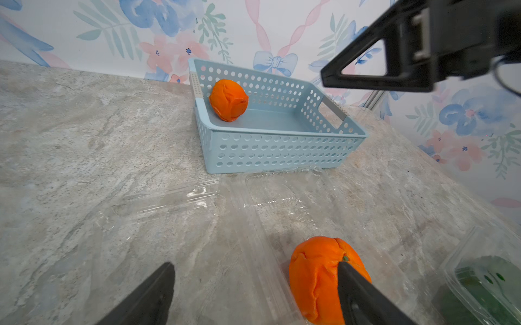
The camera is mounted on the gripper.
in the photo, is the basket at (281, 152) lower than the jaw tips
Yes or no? No.
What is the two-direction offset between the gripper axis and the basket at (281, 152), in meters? Right by 0.038 m, down by 0.023 m.
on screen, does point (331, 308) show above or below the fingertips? Below.
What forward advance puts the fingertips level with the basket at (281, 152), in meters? Approximately 0.197 m.
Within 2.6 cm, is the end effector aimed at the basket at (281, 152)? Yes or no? No.
